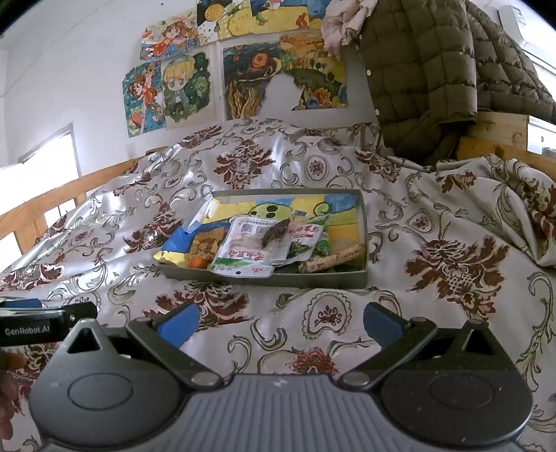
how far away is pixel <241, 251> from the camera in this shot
40.2 cm

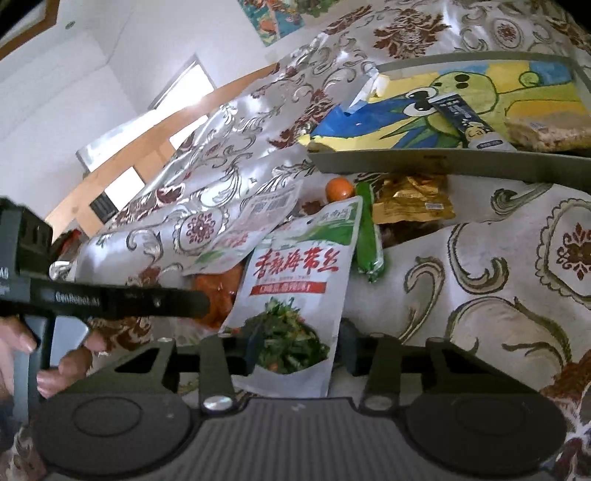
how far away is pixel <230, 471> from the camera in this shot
3.5 cm

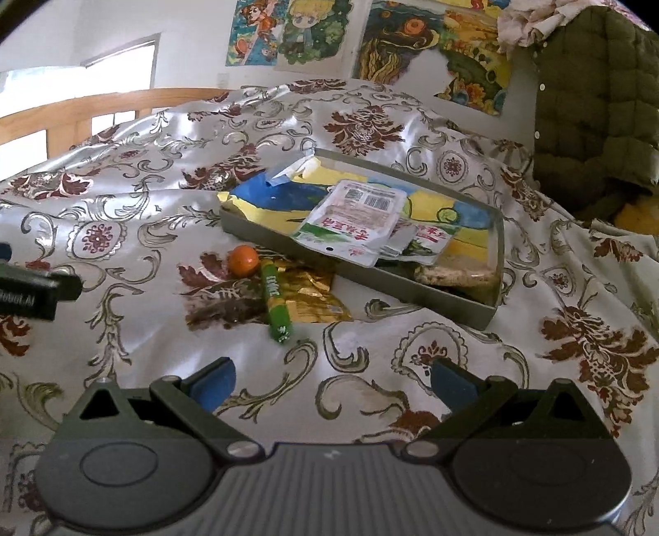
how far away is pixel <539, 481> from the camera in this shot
3.7 cm

